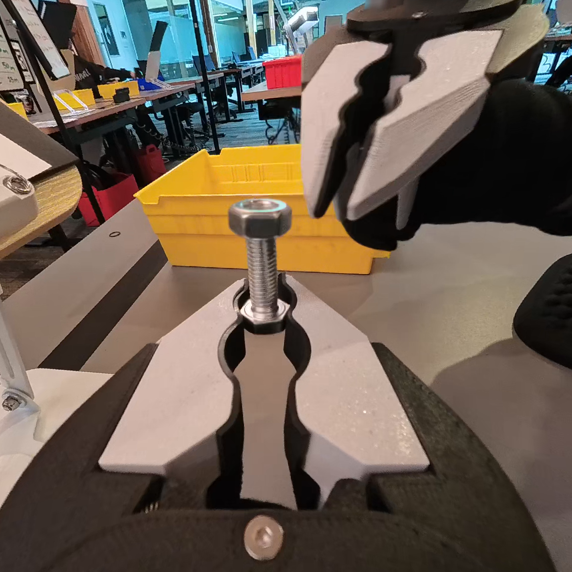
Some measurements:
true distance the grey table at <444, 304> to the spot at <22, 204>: 35 centimetres.
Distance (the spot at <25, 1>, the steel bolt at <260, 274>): 161 centimetres.
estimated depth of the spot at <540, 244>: 42 centimetres.
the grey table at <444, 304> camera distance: 34 centimetres.
